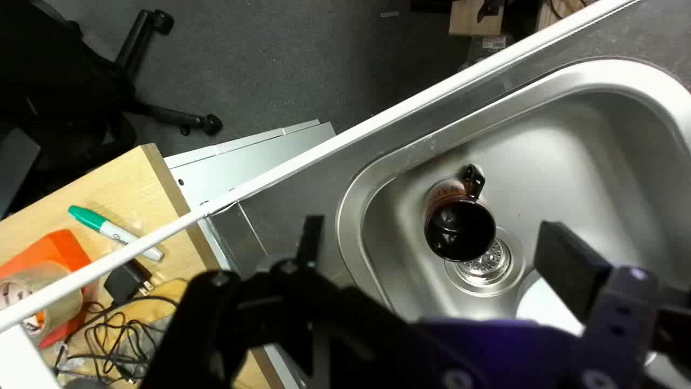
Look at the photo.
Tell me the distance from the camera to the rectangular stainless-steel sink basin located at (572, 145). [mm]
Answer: 535
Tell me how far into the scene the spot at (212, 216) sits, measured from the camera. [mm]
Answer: 471
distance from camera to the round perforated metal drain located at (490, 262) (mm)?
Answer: 590
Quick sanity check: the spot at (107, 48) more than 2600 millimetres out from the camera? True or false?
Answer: false
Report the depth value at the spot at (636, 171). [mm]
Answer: 489
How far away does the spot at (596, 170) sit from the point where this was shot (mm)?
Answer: 534
